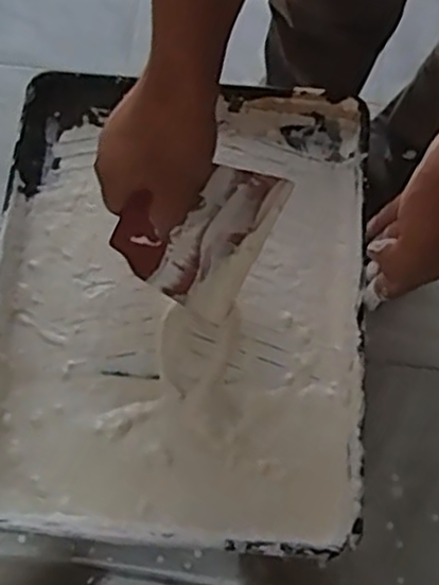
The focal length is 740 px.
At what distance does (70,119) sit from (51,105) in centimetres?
1.9

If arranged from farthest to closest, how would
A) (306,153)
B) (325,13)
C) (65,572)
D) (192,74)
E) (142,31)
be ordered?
(142,31)
(65,572)
(325,13)
(306,153)
(192,74)

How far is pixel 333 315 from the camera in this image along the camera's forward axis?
0.573m

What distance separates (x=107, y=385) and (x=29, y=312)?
0.083m

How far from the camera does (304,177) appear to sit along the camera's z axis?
23.63 inches

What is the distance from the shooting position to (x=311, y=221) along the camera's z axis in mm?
593

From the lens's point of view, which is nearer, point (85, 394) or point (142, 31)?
point (85, 394)

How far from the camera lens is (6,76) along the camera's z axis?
1.118 m

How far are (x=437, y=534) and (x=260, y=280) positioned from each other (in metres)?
0.571

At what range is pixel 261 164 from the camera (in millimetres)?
604

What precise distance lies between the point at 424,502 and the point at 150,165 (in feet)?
2.308

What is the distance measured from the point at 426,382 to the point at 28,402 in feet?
2.142

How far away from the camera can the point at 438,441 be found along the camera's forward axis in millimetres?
1016

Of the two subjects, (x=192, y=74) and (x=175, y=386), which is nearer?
(x=192, y=74)

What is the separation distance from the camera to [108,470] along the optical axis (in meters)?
0.550

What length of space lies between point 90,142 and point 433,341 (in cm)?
64.3

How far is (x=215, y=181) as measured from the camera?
20.59 inches

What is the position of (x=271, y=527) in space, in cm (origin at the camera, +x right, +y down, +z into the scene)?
(3.8, 17.1, 54.0)

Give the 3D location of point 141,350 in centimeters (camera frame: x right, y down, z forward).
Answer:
(-6.1, 4.5, 57.3)

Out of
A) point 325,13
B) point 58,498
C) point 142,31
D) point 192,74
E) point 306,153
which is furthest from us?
point 142,31

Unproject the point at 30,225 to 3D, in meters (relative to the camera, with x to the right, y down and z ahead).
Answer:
(-0.150, -0.053, 0.581)

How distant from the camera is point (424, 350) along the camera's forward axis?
105.8cm
